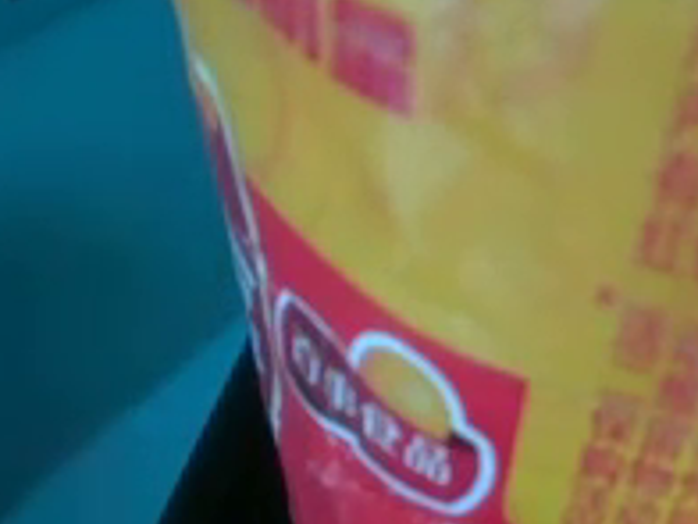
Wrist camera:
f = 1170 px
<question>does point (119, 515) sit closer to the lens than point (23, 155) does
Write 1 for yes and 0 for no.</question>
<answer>1</answer>
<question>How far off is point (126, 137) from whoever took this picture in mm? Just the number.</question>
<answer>397</answer>
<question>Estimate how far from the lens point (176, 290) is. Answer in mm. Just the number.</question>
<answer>355</answer>
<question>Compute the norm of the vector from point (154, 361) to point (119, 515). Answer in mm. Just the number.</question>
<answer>51</answer>
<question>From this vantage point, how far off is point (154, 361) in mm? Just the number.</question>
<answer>337</answer>
